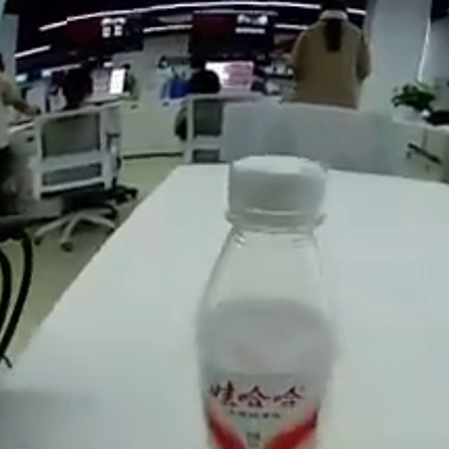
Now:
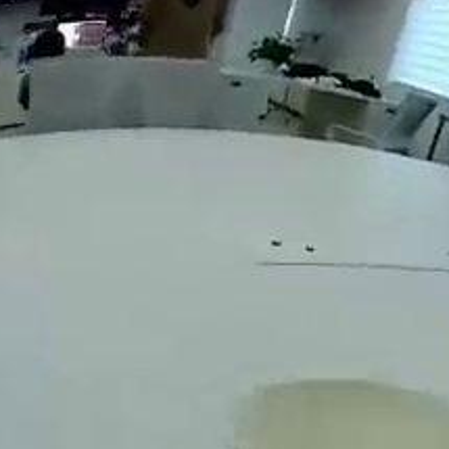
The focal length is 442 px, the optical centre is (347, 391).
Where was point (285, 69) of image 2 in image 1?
[426, 116]
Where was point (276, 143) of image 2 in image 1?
[445, 191]
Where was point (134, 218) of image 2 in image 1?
[359, 244]
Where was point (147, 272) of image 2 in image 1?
[386, 284]
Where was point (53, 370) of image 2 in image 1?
[338, 338]
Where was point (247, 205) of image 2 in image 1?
[443, 243]
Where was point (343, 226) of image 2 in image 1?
out of view
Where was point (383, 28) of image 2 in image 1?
out of view
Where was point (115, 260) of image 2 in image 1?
[358, 273]
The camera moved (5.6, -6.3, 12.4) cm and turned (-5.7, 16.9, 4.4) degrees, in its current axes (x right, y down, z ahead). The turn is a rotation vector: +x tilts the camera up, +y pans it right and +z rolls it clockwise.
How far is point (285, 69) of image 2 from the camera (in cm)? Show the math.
In image 1: (426, 116)
Lens distortion: too large to triangulate
Depth ≈ 264.7 cm
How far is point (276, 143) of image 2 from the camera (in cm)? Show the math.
In image 1: (445, 191)
Lens distortion: too large to triangulate
Depth ≈ 76.9 cm
